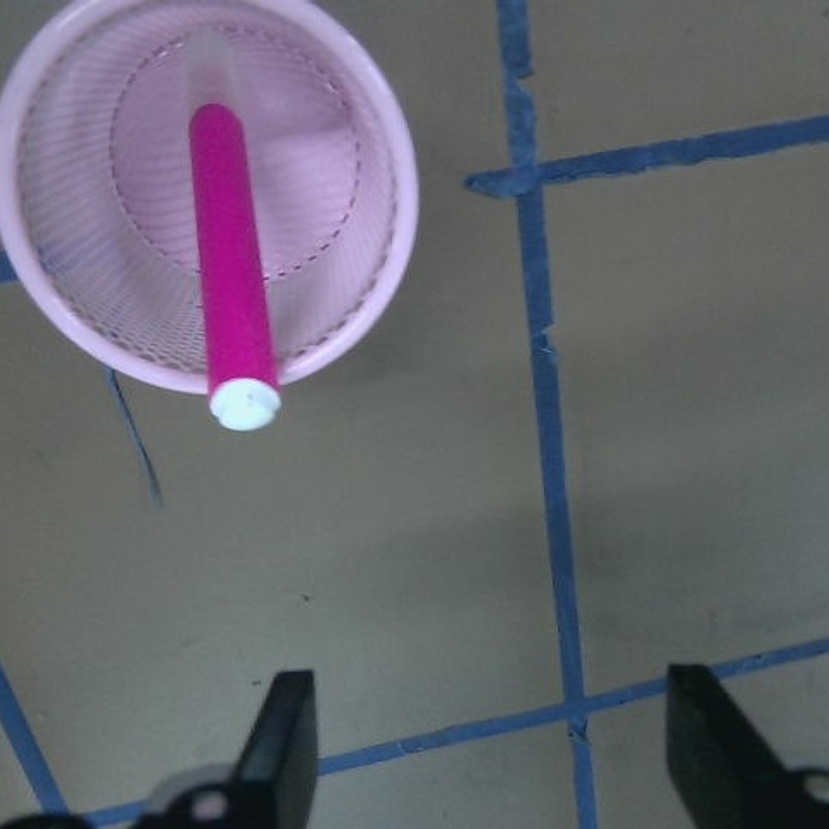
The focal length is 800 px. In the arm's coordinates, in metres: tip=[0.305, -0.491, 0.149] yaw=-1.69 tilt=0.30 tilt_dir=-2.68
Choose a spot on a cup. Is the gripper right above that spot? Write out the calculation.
Cup: pixel (320, 208)
Spot straight below the gripper: (391, 422)
Gap right in the picture ≈ -0.021 m
Gap up in the picture ≈ 0.082 m
Picture right, in the arm's axes = (cos(yaw), sin(yaw)) = (cos(-1.69), sin(-1.69)) = (-0.119, -0.993)
Picture up, in the arm's axes = (-sin(yaw), cos(yaw)) = (0.993, -0.119)
Move = gap right · picture right + gap up · picture up = -0.021 · (-0.119, -0.993) + 0.082 · (0.993, -0.119) = (0.084, 0.011) m
Target = tip + move = (0.305, -0.491) + (0.084, 0.011) = (0.389, -0.480) m
Length of the move = √(0.084² + 0.011²) = 0.085 m
Lined up (within 0.02 m)? 0.085 ≥ 0.02, so no
